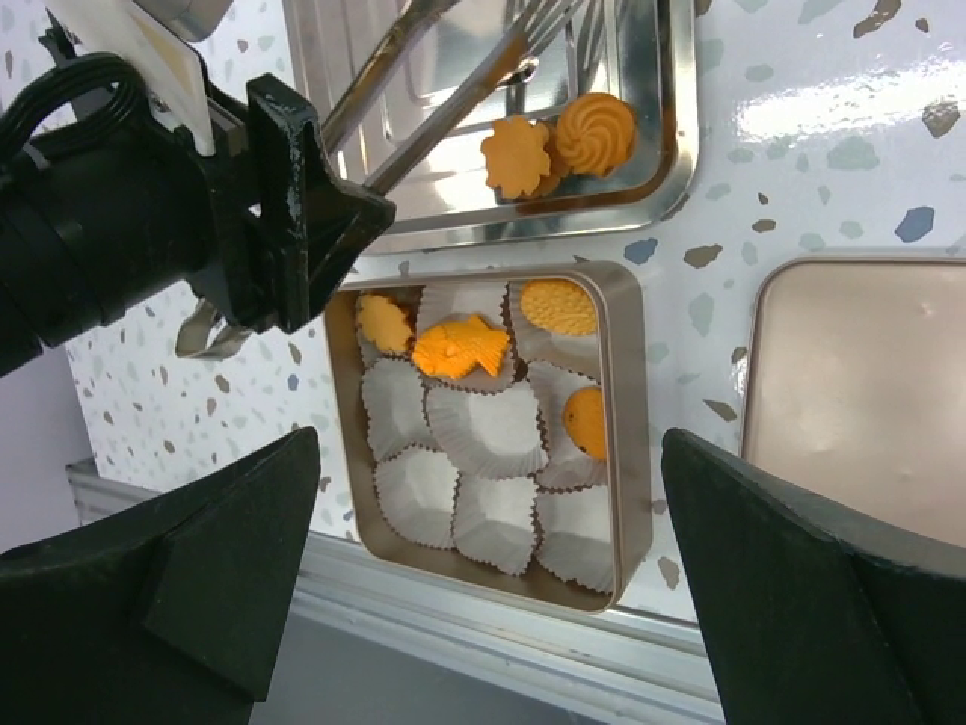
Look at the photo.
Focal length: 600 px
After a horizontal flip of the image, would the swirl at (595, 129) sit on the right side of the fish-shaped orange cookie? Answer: no
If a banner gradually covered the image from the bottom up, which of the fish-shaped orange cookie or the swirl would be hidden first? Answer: the fish-shaped orange cookie
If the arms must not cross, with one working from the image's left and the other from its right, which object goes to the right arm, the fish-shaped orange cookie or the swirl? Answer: the swirl
